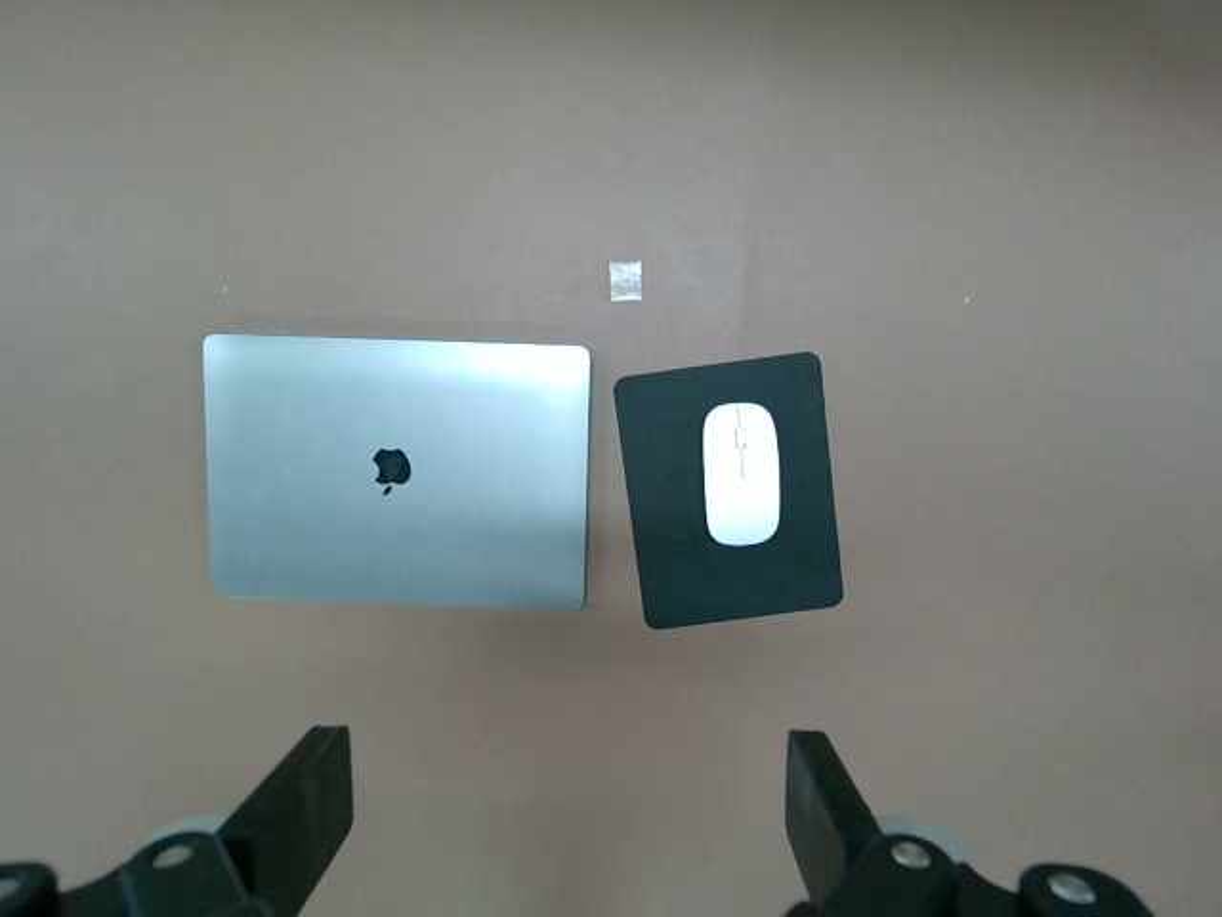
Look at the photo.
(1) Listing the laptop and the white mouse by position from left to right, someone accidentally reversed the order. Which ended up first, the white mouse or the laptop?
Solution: the white mouse
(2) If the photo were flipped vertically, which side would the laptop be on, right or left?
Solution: left
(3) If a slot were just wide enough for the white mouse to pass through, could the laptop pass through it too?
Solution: no
